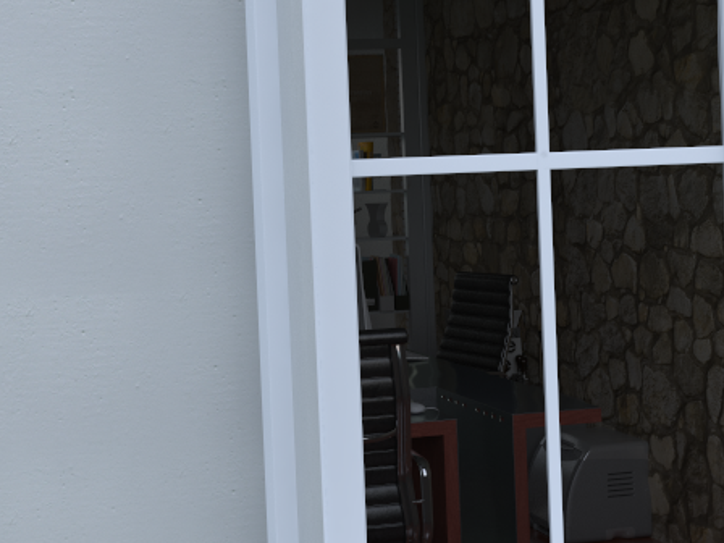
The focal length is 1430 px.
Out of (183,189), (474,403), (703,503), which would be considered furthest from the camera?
(703,503)

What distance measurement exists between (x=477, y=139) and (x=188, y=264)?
17.4 feet

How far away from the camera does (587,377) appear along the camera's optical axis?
6.06 meters

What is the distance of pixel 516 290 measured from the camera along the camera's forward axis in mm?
6735

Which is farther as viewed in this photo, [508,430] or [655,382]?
[655,382]

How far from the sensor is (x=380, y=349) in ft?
12.0

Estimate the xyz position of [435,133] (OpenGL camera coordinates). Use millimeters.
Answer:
(389, 738, -7658)

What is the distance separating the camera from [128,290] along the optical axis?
6.16 ft

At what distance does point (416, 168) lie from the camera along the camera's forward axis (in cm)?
188

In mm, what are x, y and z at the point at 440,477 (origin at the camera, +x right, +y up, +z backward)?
(216, -573, -4032)

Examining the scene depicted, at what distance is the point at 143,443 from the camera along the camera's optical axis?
6.20ft

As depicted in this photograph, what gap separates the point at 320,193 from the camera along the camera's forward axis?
5.98 ft

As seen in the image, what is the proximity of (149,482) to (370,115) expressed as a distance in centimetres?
605

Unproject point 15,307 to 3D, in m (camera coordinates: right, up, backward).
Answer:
(-0.45, -0.05, -1.84)

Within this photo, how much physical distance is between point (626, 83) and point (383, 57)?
3116 mm

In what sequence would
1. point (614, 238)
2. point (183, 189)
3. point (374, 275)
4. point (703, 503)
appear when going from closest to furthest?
point (183, 189) < point (703, 503) < point (614, 238) < point (374, 275)

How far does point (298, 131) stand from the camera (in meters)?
1.71

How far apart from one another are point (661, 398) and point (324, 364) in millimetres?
3824

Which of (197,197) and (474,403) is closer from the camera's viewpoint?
(197,197)

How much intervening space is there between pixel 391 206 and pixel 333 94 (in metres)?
6.65

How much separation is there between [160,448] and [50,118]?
1.51 feet

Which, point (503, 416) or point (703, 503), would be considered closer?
point (503, 416)

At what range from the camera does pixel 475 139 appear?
712 cm
